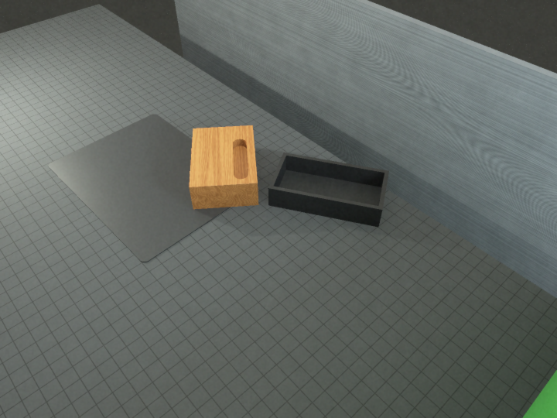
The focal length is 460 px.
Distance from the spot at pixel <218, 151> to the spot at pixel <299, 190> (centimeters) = 18
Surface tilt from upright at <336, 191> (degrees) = 90
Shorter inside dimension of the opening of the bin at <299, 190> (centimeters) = 9
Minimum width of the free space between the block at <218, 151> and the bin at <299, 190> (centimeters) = 2
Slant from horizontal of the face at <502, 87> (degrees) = 90
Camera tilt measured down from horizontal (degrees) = 46
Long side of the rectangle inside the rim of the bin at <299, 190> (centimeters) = 20
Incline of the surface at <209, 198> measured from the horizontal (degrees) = 90
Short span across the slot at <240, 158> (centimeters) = 3
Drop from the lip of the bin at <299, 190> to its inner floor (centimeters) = 4
